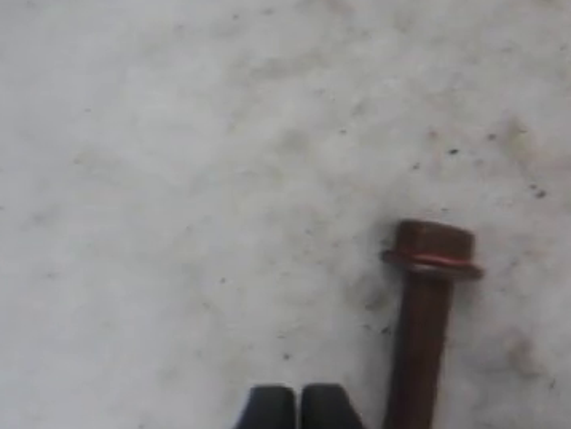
what is distance of the spot at pixel (67, 359) to the camera
In centimetres, please. Return JSON. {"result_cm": 16.0}
What is the direct line distance between the spot at pixel (104, 179) and the spot at pixel (117, 241) (centimetres)? Return JSON. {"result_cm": 1.3}
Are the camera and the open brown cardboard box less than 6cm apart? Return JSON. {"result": null}
please estimate depth for the brown bolt
In centimetres, please. Return JSON. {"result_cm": 15.1}
